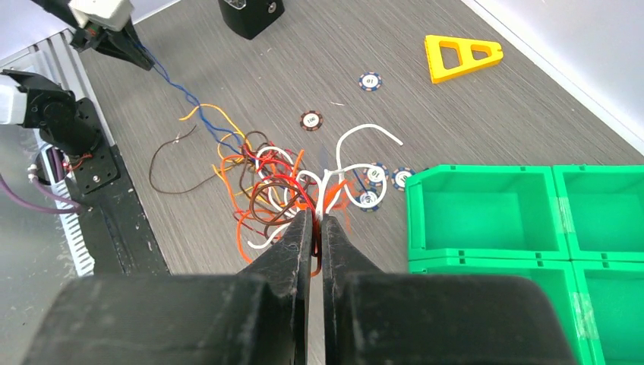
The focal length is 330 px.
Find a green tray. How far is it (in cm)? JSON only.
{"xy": [481, 208], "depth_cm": 48.9}
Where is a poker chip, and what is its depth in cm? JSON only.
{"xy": [370, 81], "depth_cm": 59.0}
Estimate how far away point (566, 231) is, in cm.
39.1
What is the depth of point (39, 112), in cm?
47.7
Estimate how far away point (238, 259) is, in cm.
49.9
